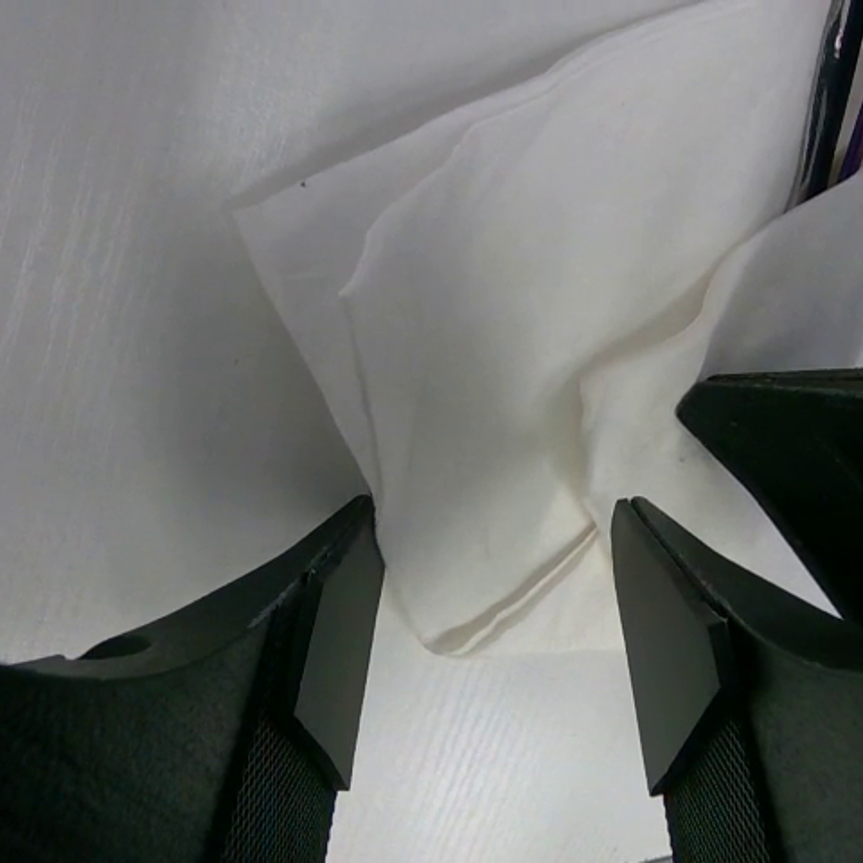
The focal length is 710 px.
<question>To put the handle at (844, 90) at the image centre by turning the camera, should the camera turn right or left?</question>
<answer>right</answer>
<question>If a wipe transition reveals the image starting from the right edge, is the gripper revealed after or before the handle at (844, 90)?</question>
<answer>after</answer>
